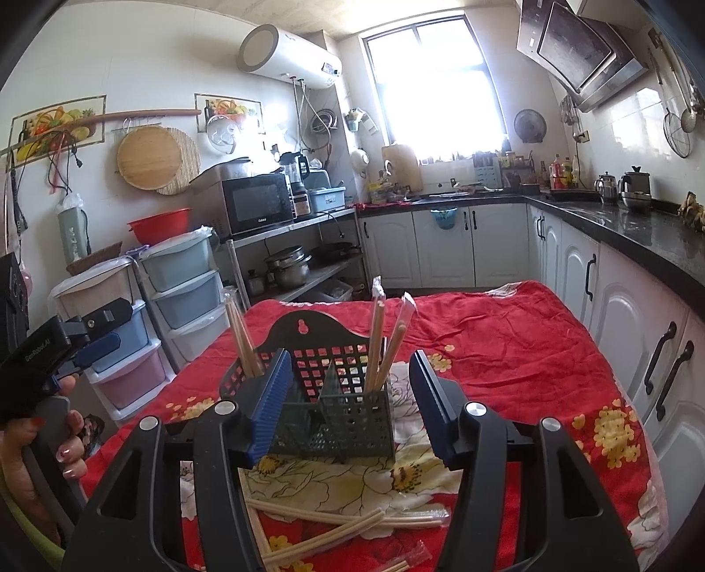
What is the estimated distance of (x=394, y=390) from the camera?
356mm

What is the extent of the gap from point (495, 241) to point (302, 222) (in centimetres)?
125.8

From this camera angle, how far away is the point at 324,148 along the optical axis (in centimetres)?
209.8

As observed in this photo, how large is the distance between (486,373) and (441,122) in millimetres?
2408

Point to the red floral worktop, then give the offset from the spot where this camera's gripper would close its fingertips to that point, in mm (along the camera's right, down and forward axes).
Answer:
(507, 352), offset (243, 62, 232)

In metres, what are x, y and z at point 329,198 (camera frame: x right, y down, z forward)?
(-0.144, -0.633, 1.810)

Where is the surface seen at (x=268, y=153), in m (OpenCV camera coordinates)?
(-0.583, -0.977, 1.703)

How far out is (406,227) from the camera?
6.199 ft

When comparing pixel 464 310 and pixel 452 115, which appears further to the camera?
pixel 452 115

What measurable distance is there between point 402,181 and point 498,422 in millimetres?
2435

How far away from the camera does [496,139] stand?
1819 mm

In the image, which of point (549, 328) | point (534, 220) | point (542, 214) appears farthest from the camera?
point (534, 220)

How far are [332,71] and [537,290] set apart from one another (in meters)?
2.271

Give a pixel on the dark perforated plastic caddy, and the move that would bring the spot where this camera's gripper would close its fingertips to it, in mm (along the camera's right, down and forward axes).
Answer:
(333, 396), offset (-16, 59, 99)

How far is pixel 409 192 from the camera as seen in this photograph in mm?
2226

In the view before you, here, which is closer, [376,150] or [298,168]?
[298,168]

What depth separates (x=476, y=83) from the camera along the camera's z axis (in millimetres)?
1697

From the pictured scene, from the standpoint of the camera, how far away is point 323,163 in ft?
7.039

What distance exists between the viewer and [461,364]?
37.0 cm
